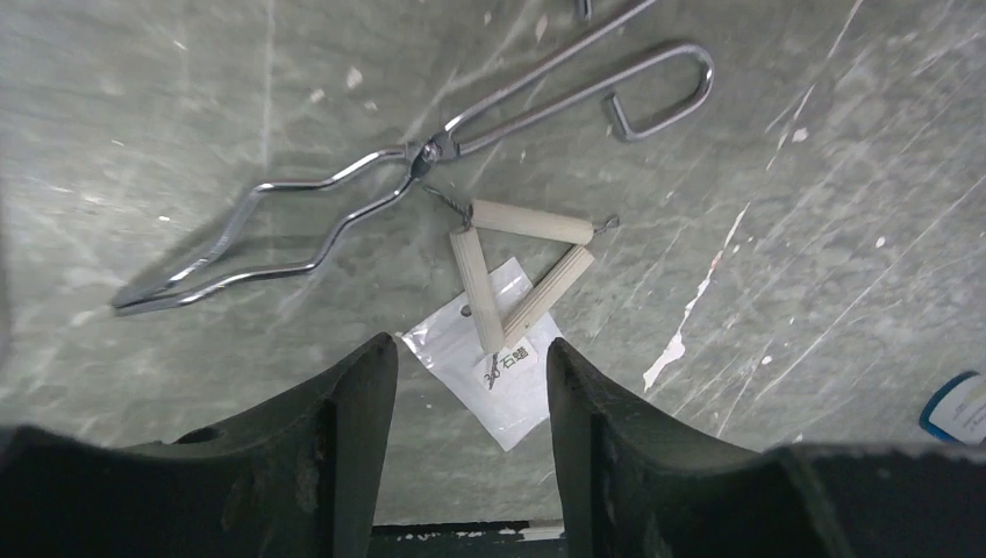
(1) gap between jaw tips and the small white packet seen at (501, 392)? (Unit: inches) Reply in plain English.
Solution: The gap from the gripper tips to the small white packet seen at (501, 392) is around 3.9 inches.
